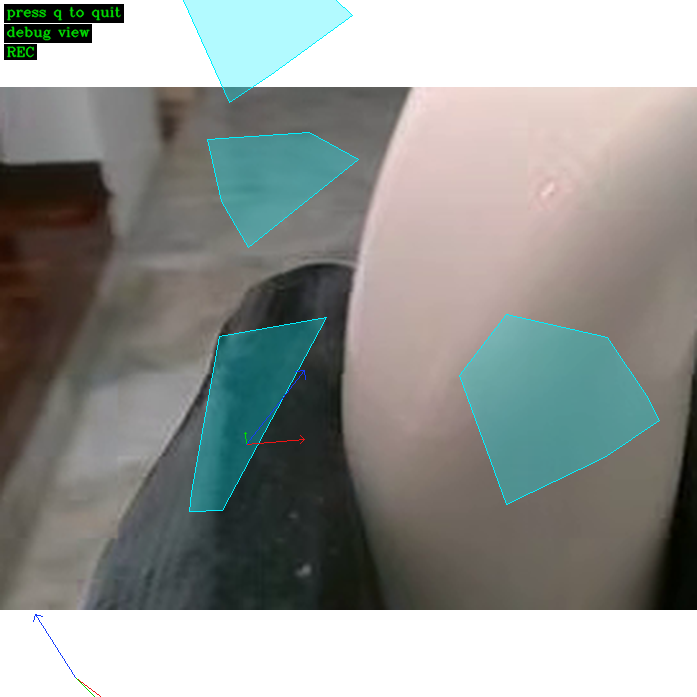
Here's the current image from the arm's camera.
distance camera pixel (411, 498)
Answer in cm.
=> 6.0 centimetres
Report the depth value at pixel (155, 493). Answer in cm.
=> 6.3 centimetres
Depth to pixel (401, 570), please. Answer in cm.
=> 6.2 centimetres
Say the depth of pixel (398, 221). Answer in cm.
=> 5.8 centimetres
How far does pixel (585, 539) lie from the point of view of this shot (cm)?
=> 6.0 centimetres
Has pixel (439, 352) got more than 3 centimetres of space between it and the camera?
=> yep
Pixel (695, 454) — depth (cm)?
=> 6.5 centimetres
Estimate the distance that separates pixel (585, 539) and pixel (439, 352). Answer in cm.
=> 1.4 centimetres
